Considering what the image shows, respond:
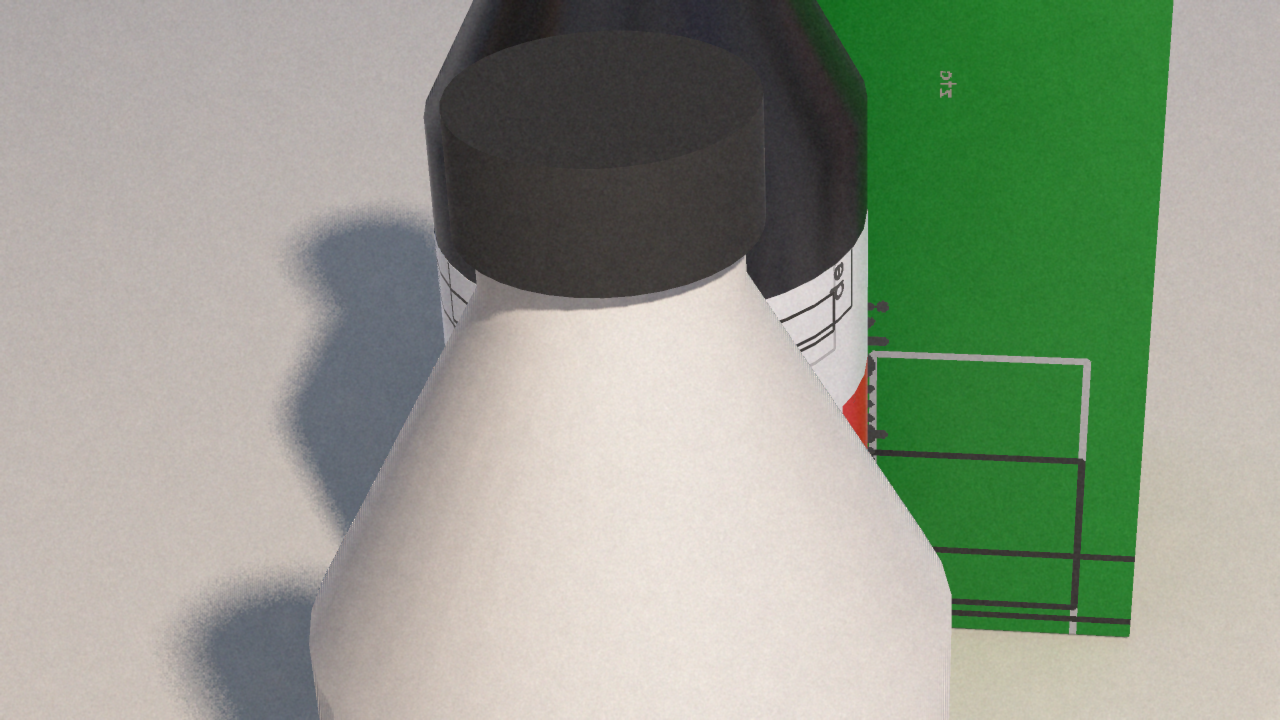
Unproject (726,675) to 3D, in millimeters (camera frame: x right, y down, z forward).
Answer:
(8, 29, 236)

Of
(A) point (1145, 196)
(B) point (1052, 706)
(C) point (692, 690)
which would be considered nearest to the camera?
(C) point (692, 690)

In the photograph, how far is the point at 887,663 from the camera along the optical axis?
0.246 metres

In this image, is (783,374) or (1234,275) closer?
(783,374)

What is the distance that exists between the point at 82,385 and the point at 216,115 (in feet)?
0.458

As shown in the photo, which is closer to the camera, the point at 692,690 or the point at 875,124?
the point at 692,690

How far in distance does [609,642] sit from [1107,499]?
237mm

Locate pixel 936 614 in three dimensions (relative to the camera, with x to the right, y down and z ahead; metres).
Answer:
(0.030, 0.026, 0.256)

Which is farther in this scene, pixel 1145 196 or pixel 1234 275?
pixel 1234 275

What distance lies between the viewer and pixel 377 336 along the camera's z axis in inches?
22.82

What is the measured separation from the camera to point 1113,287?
1.421ft

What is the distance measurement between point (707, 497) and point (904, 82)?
0.645ft

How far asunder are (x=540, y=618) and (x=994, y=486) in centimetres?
23.4

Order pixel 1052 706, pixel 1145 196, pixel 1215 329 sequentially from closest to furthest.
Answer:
pixel 1145 196 → pixel 1052 706 → pixel 1215 329

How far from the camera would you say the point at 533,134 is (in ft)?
0.748

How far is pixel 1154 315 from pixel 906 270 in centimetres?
15.2

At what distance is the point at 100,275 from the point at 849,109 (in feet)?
0.970

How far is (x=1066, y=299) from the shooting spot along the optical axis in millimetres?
436

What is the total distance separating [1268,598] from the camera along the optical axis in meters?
0.480

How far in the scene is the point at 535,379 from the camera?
0.772 ft

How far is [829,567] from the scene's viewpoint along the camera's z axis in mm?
242

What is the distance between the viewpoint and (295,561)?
504 mm

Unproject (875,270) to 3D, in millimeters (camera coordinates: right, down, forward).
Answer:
(41, -15, 438)
